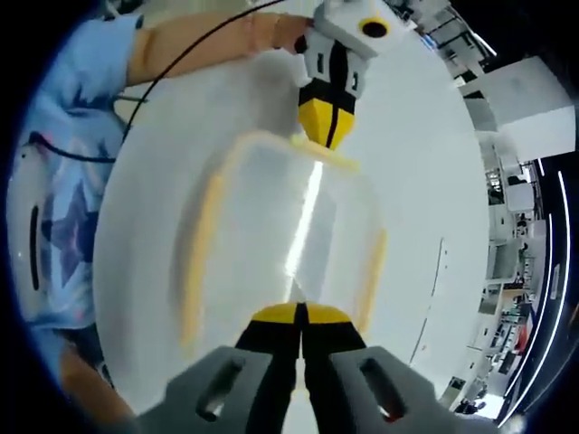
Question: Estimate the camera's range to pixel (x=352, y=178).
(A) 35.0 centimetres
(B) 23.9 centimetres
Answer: (B) 23.9 centimetres

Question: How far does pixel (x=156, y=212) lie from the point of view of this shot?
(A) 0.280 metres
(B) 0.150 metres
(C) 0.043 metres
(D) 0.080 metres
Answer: (B) 0.150 metres

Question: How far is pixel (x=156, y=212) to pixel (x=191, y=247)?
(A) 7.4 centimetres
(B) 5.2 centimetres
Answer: (B) 5.2 centimetres

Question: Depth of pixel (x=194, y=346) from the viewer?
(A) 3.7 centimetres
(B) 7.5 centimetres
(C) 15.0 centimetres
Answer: (C) 15.0 centimetres

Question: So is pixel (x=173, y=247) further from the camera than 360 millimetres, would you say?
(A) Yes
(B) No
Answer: (B) No

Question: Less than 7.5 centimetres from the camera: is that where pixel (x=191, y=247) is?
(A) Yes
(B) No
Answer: (B) No

